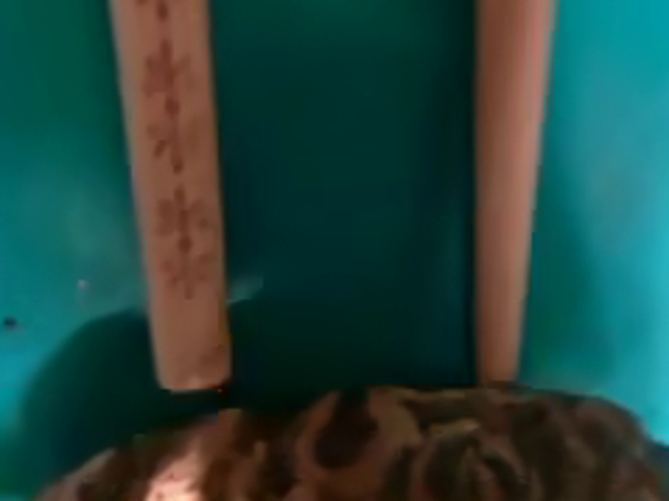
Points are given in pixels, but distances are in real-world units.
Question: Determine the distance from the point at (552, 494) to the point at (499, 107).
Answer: Estimated: 3.5 cm.

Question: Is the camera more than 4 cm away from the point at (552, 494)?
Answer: Yes.

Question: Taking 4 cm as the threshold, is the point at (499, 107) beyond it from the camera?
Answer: Yes.

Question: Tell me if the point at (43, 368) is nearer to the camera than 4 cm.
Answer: No.

